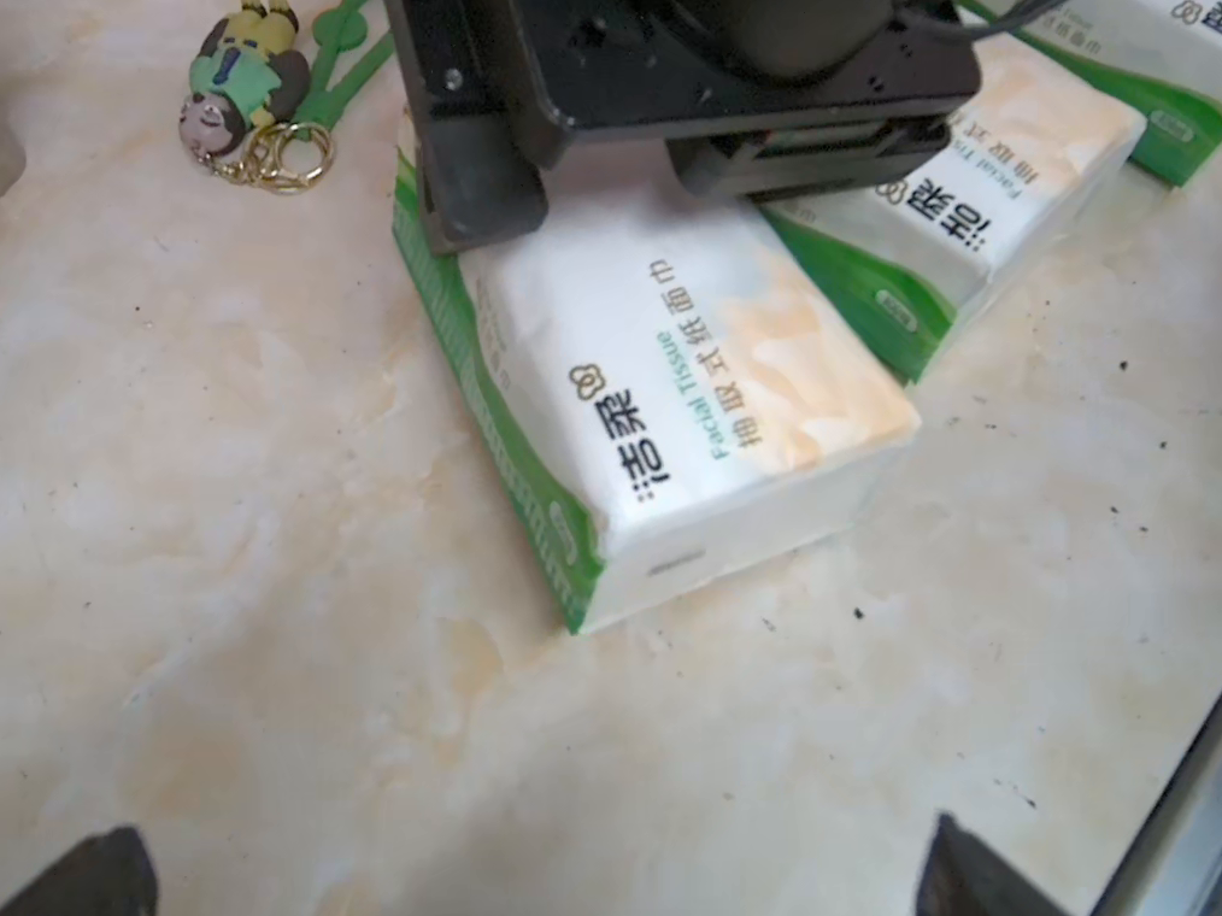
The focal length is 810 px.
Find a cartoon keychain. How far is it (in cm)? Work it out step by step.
Position in the image: (263, 105)
Edge pixels: (212, 29), (346, 105)
Span in the image = √((346 - 212)² + (105 - 29)²) = 154 px
Real span ≈ 5.7 cm
Depth = focal length × real span / span in the image = 810 × 5.7 / 154 = 30.0 cm
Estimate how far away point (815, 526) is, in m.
0.20
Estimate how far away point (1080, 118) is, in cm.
23.1
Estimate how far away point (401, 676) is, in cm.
20.7
